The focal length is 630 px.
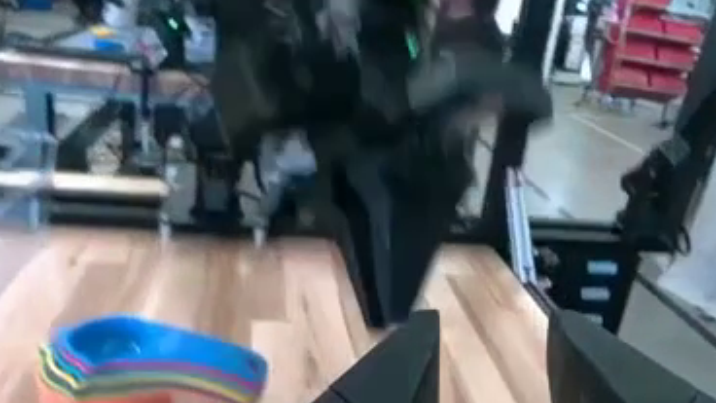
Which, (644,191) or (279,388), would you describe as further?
(644,191)

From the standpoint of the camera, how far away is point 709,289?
116.34 inches

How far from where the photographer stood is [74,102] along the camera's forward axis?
6.130 feet

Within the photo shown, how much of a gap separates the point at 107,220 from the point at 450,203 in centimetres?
59.4

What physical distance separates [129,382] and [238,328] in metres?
0.20

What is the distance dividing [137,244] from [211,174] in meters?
0.12

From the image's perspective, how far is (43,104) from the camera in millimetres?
1763

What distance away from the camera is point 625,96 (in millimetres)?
5499

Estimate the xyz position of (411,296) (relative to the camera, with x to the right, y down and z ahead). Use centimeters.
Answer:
(2.6, 4.5, 29.3)

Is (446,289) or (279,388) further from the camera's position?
(446,289)

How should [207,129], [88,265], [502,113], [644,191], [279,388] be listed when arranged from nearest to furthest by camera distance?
[502,113]
[279,388]
[88,265]
[207,129]
[644,191]

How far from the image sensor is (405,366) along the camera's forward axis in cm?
8.1

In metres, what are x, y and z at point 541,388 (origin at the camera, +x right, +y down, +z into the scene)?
(0.168, 0.171, 0.553)

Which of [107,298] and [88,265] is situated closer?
[107,298]

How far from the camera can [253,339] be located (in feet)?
1.94

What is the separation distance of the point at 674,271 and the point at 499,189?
110.62 inches

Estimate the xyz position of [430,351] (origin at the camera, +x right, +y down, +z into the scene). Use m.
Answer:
(0.011, 0.021, 0.089)

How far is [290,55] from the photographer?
0.28 m

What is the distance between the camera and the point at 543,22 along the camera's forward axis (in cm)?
75.4

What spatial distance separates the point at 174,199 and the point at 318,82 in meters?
0.59

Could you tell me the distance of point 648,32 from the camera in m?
5.30

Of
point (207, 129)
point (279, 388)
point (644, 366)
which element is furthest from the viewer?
point (207, 129)

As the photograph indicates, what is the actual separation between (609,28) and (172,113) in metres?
4.57
